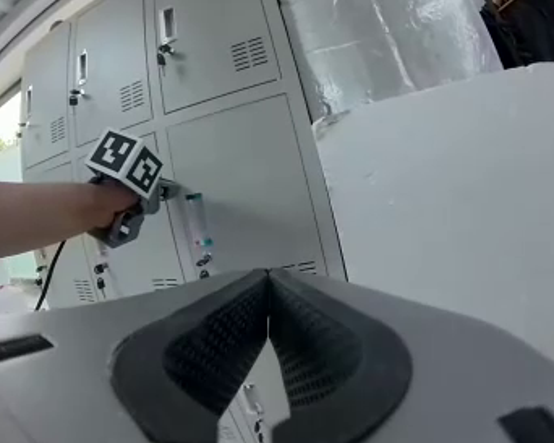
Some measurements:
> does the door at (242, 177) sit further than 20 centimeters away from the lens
Yep.
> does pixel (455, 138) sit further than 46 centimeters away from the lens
Nope.
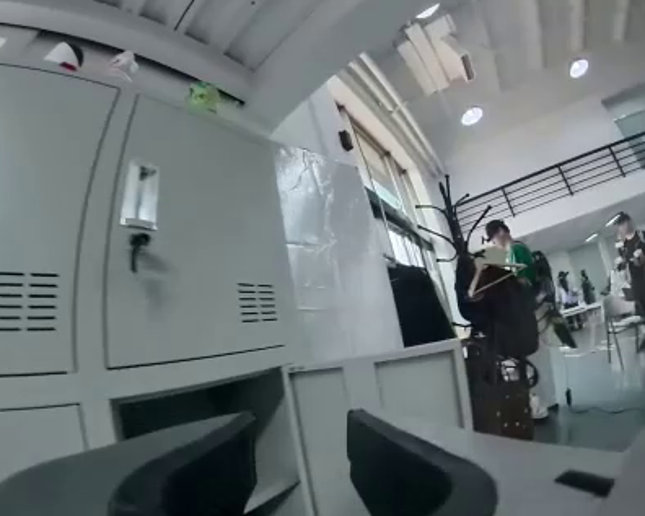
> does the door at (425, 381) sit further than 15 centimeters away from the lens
Yep.
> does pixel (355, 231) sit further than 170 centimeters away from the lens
Nope.
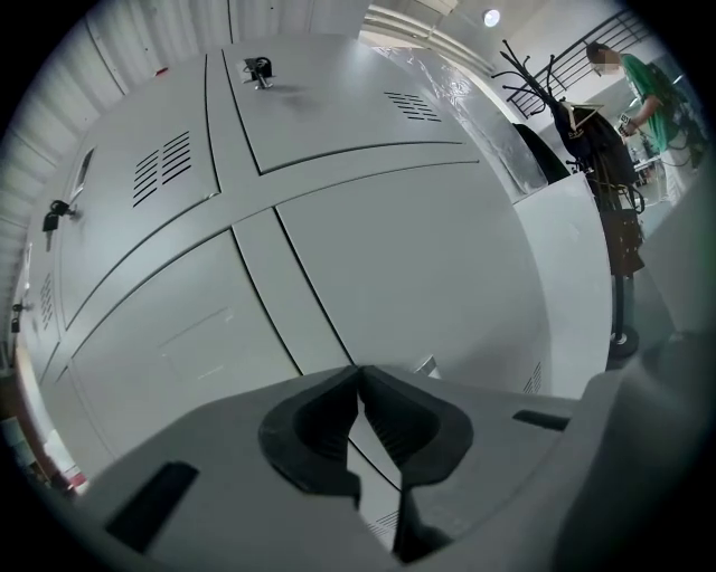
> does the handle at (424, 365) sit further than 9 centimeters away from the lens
Yep.
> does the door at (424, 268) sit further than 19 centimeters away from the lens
Nope.
